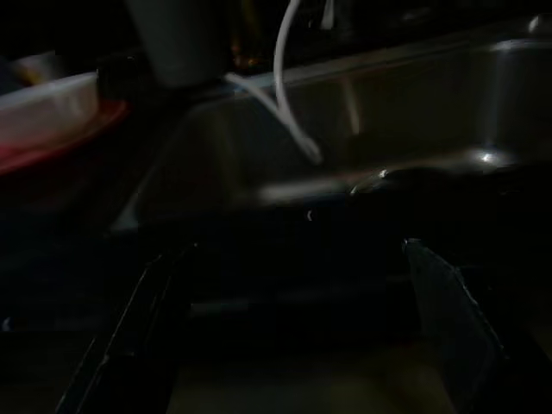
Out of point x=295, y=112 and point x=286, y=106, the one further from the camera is point x=295, y=112.
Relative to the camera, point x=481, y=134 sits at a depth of 51.6cm.
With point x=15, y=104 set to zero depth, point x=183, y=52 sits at 14.6cm.
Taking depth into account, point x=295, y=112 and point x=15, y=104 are 34.1cm apart.
